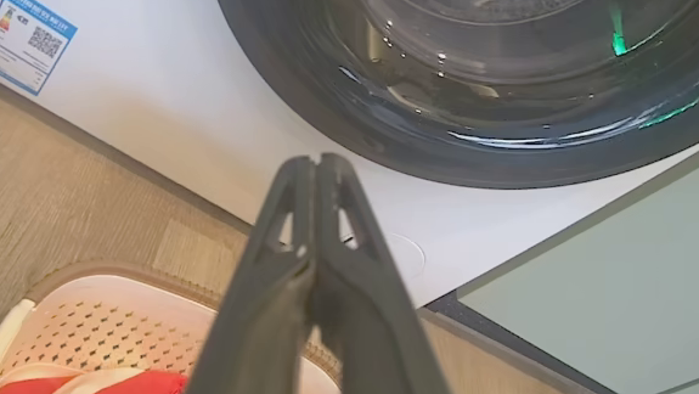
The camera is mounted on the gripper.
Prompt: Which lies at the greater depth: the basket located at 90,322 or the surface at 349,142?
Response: The surface at 349,142.

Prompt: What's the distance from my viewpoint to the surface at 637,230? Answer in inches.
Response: 27.2in.

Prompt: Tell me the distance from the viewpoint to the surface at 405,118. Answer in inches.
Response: 20.5in.

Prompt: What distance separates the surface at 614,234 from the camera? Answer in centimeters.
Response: 69.5cm.

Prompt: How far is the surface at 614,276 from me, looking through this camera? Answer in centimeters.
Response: 75.6cm.

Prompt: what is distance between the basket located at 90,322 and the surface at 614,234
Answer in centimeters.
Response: 55.0cm.

